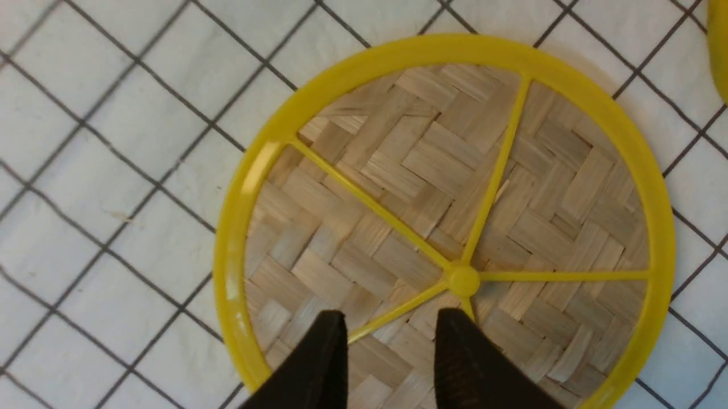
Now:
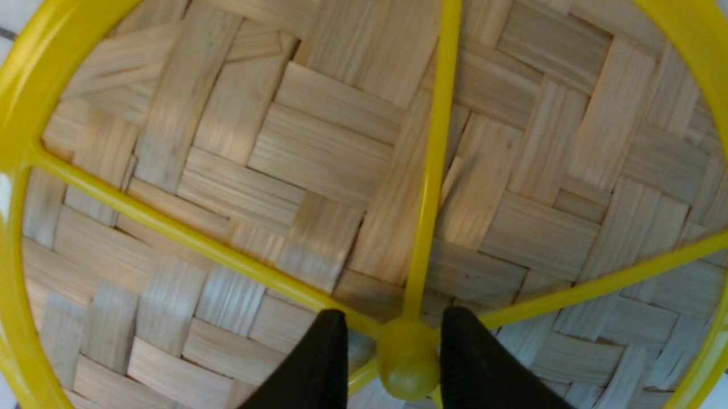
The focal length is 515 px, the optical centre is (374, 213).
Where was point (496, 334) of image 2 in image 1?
[509, 286]
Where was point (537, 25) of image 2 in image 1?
[555, 131]
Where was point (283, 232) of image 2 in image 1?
[409, 201]
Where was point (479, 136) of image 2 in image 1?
[518, 177]
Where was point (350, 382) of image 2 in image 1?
[423, 295]
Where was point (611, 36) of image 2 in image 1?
[591, 146]
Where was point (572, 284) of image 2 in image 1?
[554, 270]
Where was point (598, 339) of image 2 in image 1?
[564, 312]
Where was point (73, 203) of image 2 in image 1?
[302, 167]
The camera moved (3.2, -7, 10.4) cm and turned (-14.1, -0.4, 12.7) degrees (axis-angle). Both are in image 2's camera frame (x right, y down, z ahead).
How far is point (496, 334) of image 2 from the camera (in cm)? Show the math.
Match in image 1: (509, 286)
Lens distortion: small
Corrected for the turn = (509, 286) rotated by (14.1, 0.4, -12.7) degrees = (512, 128)
Disparity in y = 128 − 334 = -206 px
Pixels from centre = 128 − 213 = -85 px
Depth = (focal length × move down − pixels from centre × move ahead) / disparity = (515 × (-7) − (-85) × 10.4) / (-206) = (-3605 − (-884)) / (-206) = -2721 / (-206) = 13.2 cm
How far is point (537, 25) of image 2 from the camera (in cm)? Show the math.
Match in image 1: (555, 131)
Lens distortion: small
Corrected for the turn = (555, 131) rotated by (14.1, 0.4, -12.7) degrees = (535, -50)
Disparity in y = -50 − 25 = -75 px
Pixels from centre = -50 − 213 = -263 px
Depth = (focal length × move down − pixels from centre × move ahead) / disparity = (515 × (-7) − (-263) × 10.4) / (-75) = (-3605 − (-2735.2)) / (-75) = -869.8 / (-75) = 11.6 cm
